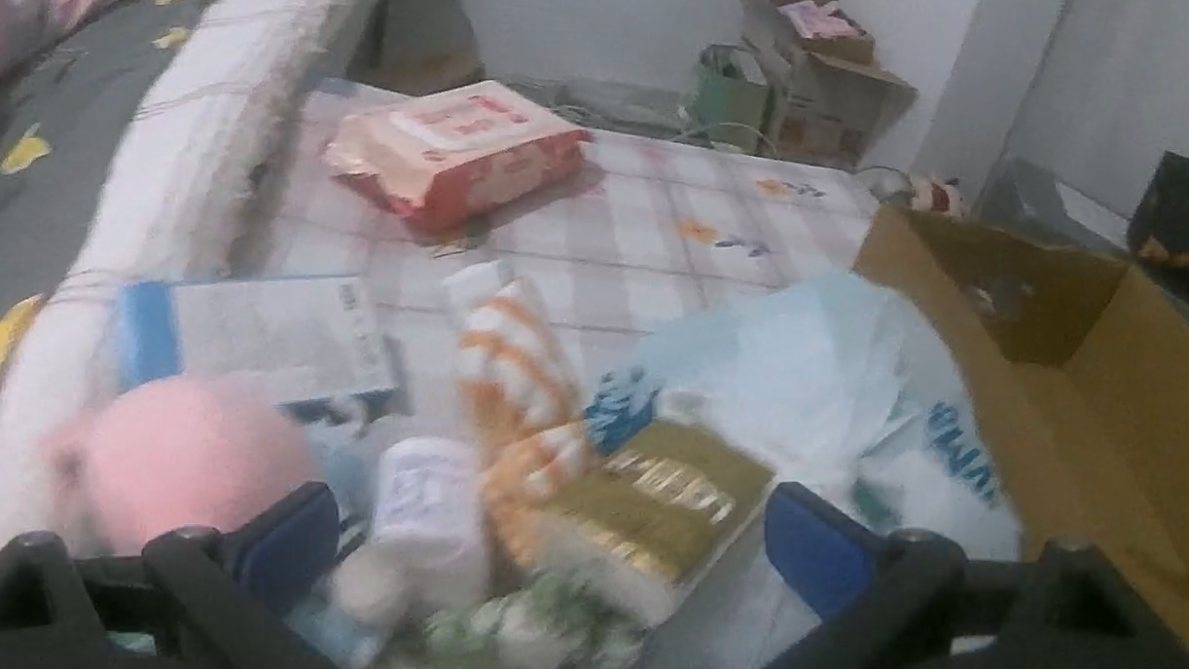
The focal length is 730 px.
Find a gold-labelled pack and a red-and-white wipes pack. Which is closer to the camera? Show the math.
Gold-labelled pack: at (648, 506), depth ≈ 23.5 cm
Red-and-white wipes pack: at (458, 151), depth ≈ 49.1 cm
Compare the depths: 23.5 < 49.1
Answer: gold-labelled pack
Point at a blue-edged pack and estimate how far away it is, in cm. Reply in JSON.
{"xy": [254, 341], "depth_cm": 32.4}
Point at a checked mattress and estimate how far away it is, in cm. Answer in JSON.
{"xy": [643, 204], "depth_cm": 58.4}
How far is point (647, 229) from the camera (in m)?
0.555
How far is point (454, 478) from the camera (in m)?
0.273
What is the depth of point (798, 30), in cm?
163.1
